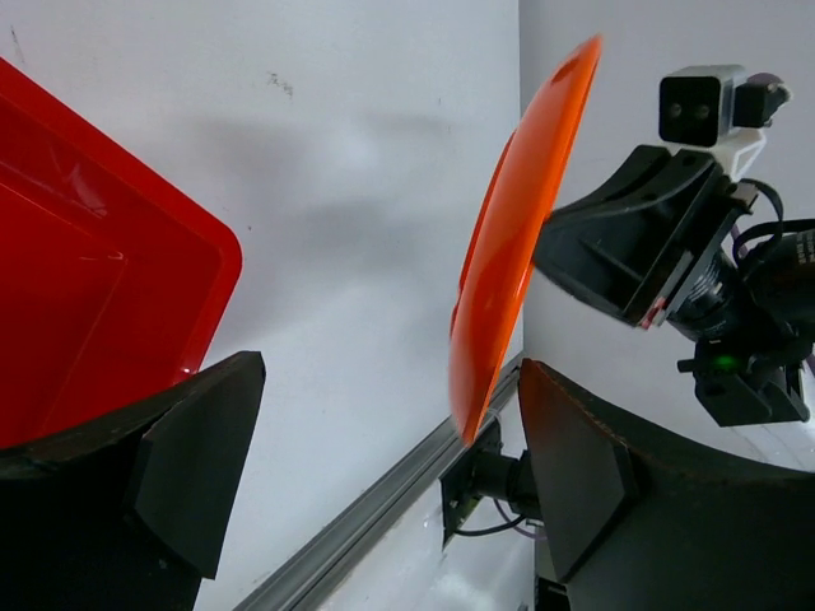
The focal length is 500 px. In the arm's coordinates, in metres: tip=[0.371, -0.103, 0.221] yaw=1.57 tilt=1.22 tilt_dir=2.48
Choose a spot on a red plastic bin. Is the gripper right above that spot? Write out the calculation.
Red plastic bin: at (120, 273)
Going straight down, the gripper lands at: (57, 328)
Gap right in the picture: about 0.032 m
Gap up in the picture: about 0.029 m
Picture right, in the arm's axes = (cos(yaw), sin(yaw)) = (cos(1.57), sin(1.57)) = (0.001, 1.000)
Picture up, in the arm's axes = (-sin(yaw), cos(yaw)) = (-1.000, 0.001)
Move = gap right * picture right + gap up * picture up = 0.032 * (0.001, 1.000) + 0.029 * (-1.000, 0.001) = (-0.029, 0.032) m
New position = tip + move = (0.371, -0.103) + (-0.029, 0.032) = (0.342, -0.071) m
Length of the move = sqrt((-0.029)^2 + 0.032^2) = 0.043 m
Lined up (within 0.02 m)? 0.043 >= 0.02, so no
